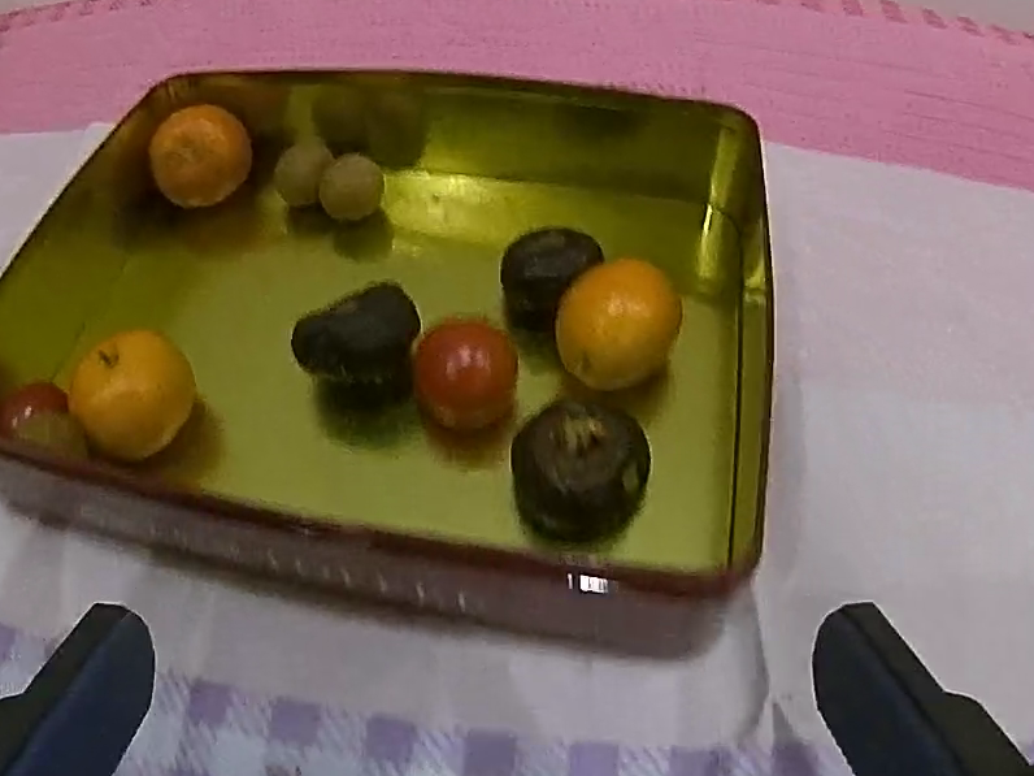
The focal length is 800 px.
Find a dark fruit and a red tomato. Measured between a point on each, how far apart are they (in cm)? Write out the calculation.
Dark fruit: at (357, 329), depth ~ 23.1 cm
Red tomato: at (466, 375), depth ~ 22.9 cm
Gap in the image plane ~ 3.4 cm
Depth gap = 23.1 - 22.9 = 0.2 cm
Straight-line distance = sqrt(gap in the image plane**2 + depth gap**2) = sqrt(3.4**2 + 0.2**2) = 3.4 cm
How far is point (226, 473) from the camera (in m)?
0.239
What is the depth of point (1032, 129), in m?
0.327
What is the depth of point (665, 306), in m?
0.231
